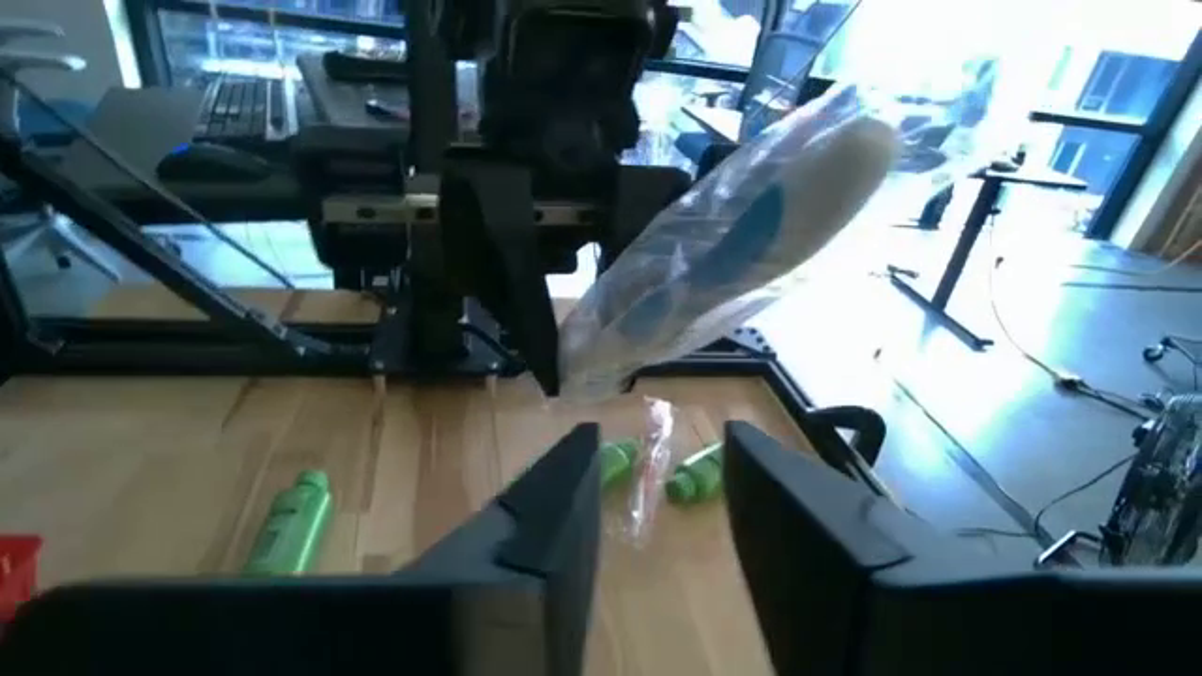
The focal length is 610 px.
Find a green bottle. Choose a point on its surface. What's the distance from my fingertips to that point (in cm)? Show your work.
Where the fingertips would meet: pixel (672, 440), depth ≈ 10.9 cm
Green bottle: pixel (286, 547), depth ≈ 39.1 cm
Ahead = object depth − fingertip depth = 39.1 − 10.9 = 28.2 cm
Right of the fingertips ≈ -22.3 cm
Down from the fingertips ≈ 11.8 cm
Total distance = √(ahead² + right² + down²) = √(28.2² + (-22.3)² + 11.8²) = 37.8 cm
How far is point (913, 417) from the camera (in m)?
2.293
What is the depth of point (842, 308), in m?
3.097
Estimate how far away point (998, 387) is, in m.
2.586
